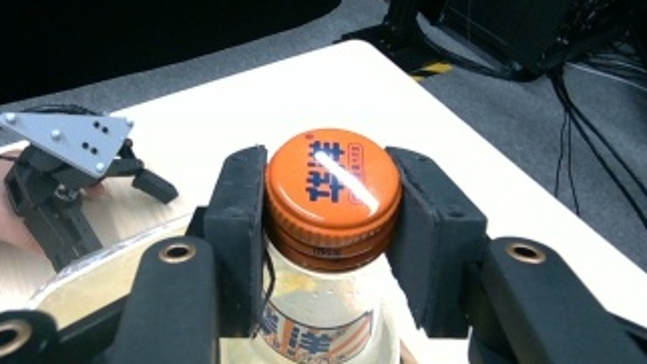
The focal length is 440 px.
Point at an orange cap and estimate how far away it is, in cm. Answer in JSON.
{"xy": [332, 175], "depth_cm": 8.6}
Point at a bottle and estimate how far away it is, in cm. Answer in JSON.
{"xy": [338, 308], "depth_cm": 9.3}
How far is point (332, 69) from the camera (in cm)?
59.6
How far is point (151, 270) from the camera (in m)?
0.065
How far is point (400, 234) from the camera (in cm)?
8.9
